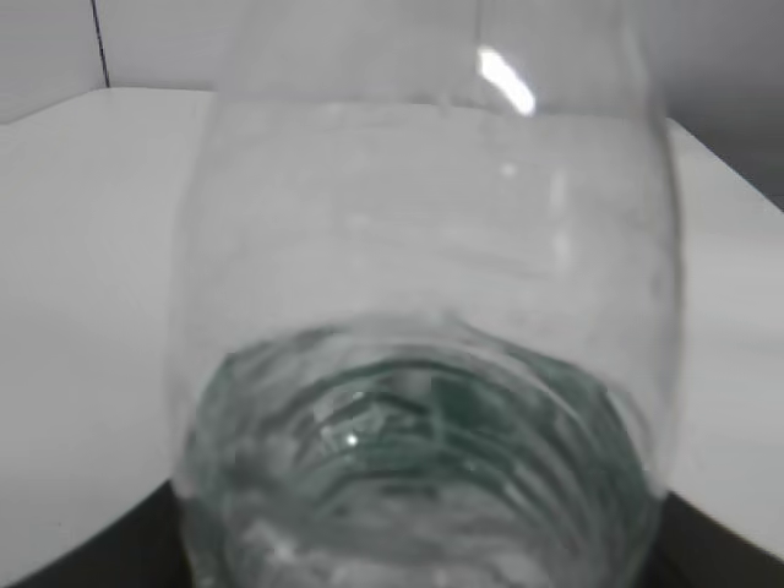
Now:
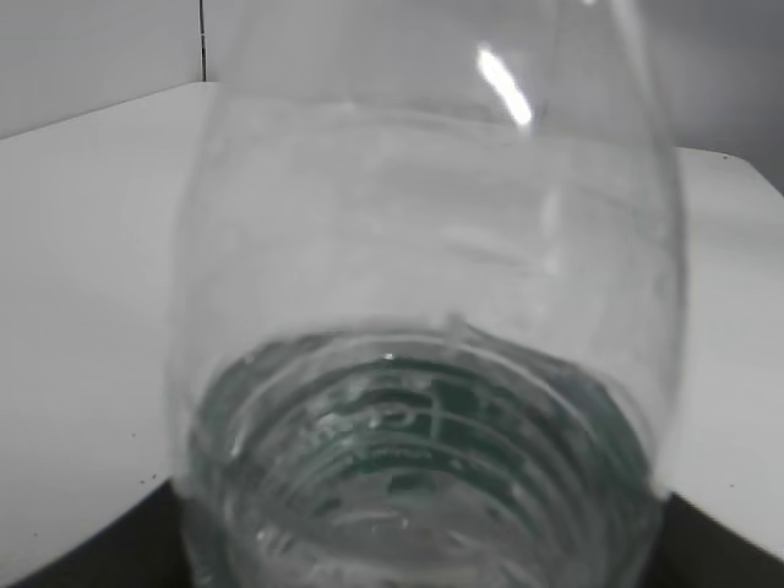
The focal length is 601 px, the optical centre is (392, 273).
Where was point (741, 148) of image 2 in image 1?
[670, 110]
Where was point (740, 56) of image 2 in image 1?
[660, 18]
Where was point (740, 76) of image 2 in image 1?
[662, 38]
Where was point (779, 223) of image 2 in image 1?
[718, 183]
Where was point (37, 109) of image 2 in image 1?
out of view
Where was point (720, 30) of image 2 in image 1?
out of view
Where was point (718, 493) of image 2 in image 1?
[711, 485]
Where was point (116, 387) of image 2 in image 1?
[49, 468]
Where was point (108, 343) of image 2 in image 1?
[34, 415]
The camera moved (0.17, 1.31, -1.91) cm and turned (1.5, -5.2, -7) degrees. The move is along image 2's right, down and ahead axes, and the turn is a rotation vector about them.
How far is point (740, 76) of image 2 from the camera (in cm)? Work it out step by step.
Match in image 1: (662, 38)
Lens distortion: small
Without the rotation = (662, 38) rotated by (-1.5, 5.2, 7) degrees = (755, 84)
Shift in x = 755 - 740 = 15 px
Pixels from centre = 755 - 392 = 363 px
Depth = (focal length * move right - pixels from centre * move ahead) / shift = (601 * 0.17 - 363 * (-1.91)) / 15 = (102.17 - (-693.33)) / 15 = 795.5 / 15 = 53.0 cm
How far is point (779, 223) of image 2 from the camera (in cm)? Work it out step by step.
Match in image 1: (718, 183)
Lens distortion: small
Without the rotation = (718, 183) rotated by (-1.5, 5.2, 7) degrees = (800, 240)
Shift in x = 800 - 779 = 21 px
Pixels from centre = 800 - 392 = 408 px
Depth = (focal length * move right - pixels from centre * move ahead) / shift = (601 * 0.17 - 408 * (-1.91)) / 21 = (102.17 - (-779.28)) / 21 = 881.45 / 21 = 42.0 cm
